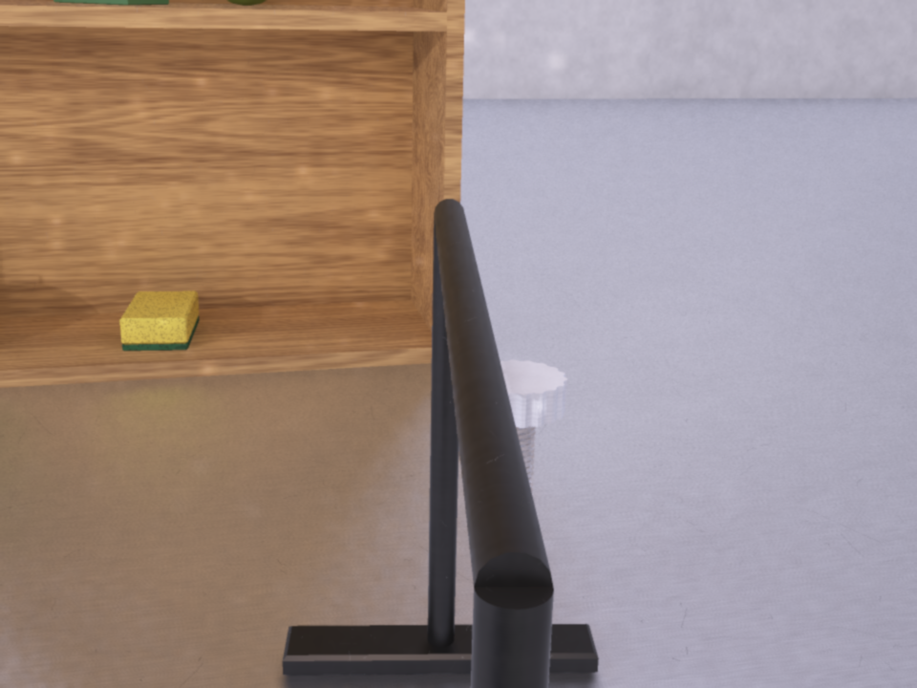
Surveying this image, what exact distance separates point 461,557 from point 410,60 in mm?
564

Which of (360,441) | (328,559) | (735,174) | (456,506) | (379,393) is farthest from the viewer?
(735,174)

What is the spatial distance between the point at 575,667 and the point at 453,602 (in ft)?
0.233

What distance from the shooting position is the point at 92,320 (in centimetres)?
102.9

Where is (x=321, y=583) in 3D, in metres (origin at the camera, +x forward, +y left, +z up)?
(0.621, 0.080, -0.140)

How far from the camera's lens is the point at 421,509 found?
2.328ft

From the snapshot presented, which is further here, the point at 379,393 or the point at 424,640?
the point at 379,393

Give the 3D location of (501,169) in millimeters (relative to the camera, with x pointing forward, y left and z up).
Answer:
(1990, -81, 326)

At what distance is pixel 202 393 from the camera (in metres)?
0.898

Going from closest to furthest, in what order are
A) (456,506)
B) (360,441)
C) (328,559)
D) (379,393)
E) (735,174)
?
(456,506) → (328,559) → (360,441) → (379,393) → (735,174)

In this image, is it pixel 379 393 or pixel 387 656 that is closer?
pixel 387 656

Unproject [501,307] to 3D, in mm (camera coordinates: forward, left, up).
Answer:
(1153, -46, 40)

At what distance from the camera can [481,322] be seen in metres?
0.307

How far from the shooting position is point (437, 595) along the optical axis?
0.535 m

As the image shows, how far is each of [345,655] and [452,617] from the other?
0.057 meters

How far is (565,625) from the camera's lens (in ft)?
1.854

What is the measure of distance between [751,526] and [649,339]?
0.381 meters

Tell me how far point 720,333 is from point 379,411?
0.401 m

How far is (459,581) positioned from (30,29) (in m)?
0.660

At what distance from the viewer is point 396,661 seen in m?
0.536

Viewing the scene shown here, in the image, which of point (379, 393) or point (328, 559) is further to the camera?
point (379, 393)

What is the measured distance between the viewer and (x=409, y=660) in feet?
1.760

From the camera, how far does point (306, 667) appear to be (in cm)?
53.5
